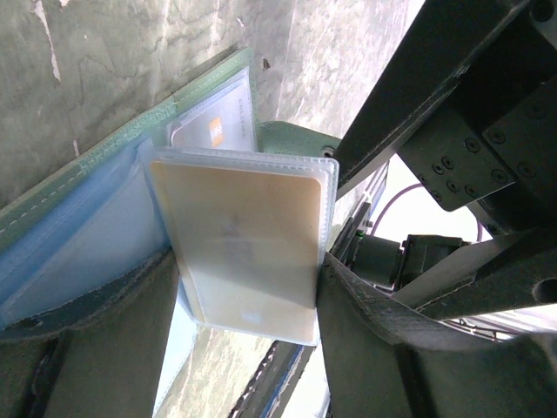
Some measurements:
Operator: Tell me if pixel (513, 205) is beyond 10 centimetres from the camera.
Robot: Yes
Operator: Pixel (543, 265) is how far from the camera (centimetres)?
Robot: 11.2 centimetres
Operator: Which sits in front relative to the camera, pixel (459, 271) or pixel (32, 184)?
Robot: Pixel (32, 184)
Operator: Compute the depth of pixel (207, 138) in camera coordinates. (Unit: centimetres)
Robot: 14.9 centimetres
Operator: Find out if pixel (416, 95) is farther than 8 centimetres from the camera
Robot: Yes
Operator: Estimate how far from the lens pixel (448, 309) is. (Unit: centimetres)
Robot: 13.1 centimetres
